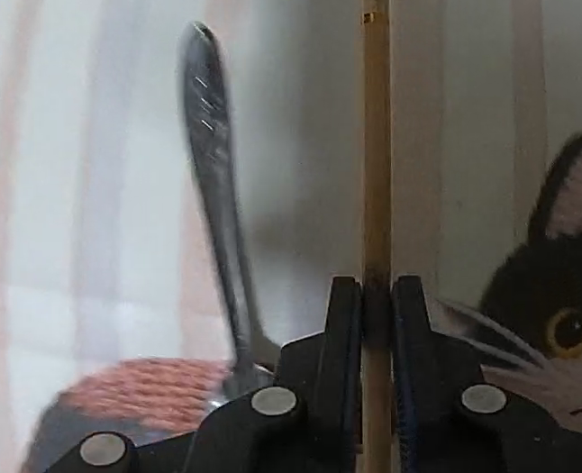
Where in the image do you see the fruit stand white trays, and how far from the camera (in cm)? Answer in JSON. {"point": null, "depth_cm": null}
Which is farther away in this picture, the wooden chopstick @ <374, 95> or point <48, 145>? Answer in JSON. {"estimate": "point <48, 145>"}
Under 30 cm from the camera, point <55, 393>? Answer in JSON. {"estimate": true}
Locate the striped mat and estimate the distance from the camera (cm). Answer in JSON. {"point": [5, 5], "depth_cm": 18.0}
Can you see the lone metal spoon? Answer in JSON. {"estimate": true}
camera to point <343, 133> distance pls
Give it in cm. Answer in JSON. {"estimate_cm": 16.6}
